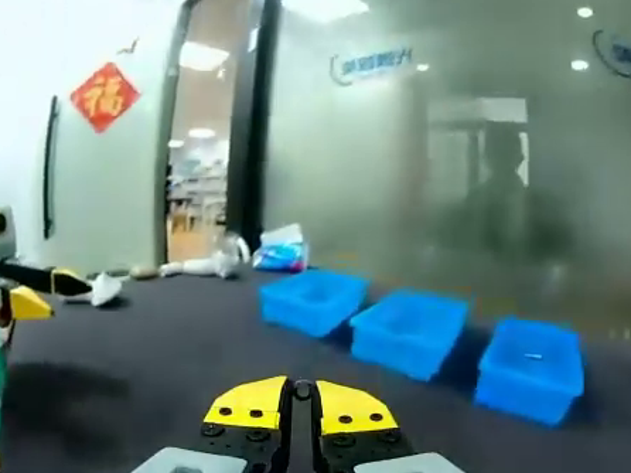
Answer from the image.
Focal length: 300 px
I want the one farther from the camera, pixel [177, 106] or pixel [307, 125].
Looks like pixel [177, 106].
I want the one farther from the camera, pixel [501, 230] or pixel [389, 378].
Looks like pixel [501, 230].
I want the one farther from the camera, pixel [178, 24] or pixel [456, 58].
Looks like pixel [178, 24].
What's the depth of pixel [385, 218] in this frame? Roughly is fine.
Approximately 0.65 m.
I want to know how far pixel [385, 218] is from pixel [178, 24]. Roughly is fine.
About 1.85 m.
